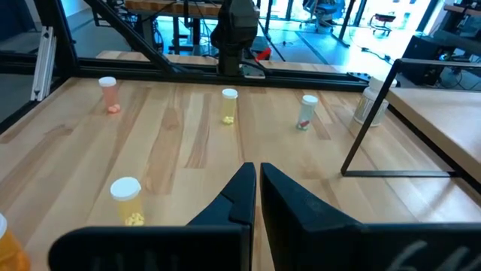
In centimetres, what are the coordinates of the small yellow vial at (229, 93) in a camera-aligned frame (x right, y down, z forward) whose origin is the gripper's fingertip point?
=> -2.7, -8.8, 31.1
